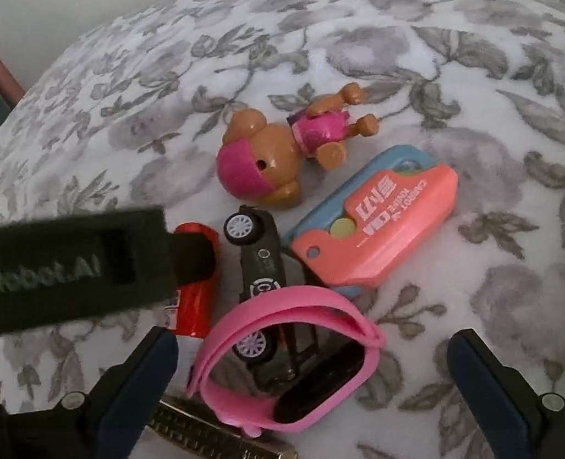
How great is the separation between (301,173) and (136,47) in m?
0.34

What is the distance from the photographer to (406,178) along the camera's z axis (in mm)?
127

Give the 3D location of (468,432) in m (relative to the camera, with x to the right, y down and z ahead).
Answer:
(0.065, 0.074, 0.092)

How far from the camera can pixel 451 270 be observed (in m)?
0.12

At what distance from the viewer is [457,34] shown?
0.17 metres

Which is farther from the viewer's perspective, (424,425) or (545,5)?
(545,5)

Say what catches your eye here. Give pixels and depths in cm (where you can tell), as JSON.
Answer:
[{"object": "toy car", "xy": [259, 256], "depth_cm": 12.0}, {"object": "gold harmonica", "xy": [221, 443], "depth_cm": 10.2}, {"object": "pink wristband", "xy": [292, 360], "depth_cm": 10.4}, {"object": "pink toy dog", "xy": [271, 163], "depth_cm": 14.2}, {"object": "red bottle", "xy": [193, 289]}]

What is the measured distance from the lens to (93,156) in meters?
0.25

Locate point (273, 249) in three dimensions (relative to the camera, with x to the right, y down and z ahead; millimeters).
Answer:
(-3, 7, 123)

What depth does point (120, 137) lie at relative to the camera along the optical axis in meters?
0.24

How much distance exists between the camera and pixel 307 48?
0.22 meters

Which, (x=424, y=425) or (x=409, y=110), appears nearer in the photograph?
(x=424, y=425)

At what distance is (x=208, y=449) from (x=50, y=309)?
8.3 cm

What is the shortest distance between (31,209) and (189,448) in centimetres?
27.6

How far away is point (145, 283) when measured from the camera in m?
0.06

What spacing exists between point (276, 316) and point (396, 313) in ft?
0.18

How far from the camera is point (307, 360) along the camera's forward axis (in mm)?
108

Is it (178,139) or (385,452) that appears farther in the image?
(178,139)
